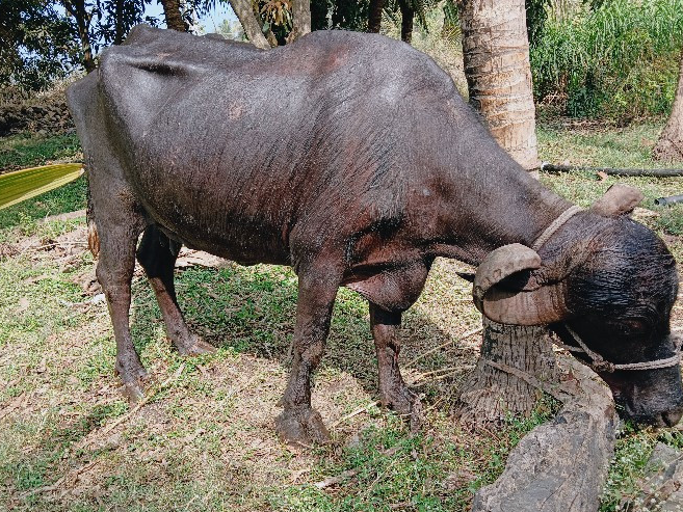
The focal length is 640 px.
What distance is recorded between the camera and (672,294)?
2.60 metres

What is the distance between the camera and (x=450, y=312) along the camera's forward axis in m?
5.00

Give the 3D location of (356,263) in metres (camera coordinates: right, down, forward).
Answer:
(0.07, 0.04, 3.28)

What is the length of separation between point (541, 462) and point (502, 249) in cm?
92

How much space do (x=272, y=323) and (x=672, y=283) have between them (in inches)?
121

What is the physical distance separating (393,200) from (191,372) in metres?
2.09

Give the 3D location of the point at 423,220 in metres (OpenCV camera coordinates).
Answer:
(0.40, -0.17, 3.09)

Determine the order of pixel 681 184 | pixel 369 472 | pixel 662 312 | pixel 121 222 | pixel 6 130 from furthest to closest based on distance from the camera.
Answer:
pixel 6 130 → pixel 681 184 → pixel 121 222 → pixel 369 472 → pixel 662 312

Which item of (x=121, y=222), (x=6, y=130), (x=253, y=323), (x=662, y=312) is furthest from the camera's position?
(x=6, y=130)

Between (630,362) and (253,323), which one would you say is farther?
(253,323)

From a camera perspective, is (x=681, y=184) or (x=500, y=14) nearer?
(x=500, y=14)

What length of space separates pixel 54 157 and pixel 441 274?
751 centimetres

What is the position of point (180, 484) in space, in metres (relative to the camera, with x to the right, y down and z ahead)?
(-0.82, 1.16, 3.25)

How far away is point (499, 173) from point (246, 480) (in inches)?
77.9

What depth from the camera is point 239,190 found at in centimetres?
344

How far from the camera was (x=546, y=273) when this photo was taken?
109 inches

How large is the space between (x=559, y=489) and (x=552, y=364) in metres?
1.11

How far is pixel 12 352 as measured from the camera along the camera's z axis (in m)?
4.56

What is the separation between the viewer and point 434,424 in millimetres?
3623

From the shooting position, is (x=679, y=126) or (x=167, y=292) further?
(x=679, y=126)

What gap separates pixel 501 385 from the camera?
356cm

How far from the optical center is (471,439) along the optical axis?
3.49m

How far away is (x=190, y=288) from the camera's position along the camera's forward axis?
18.5 ft
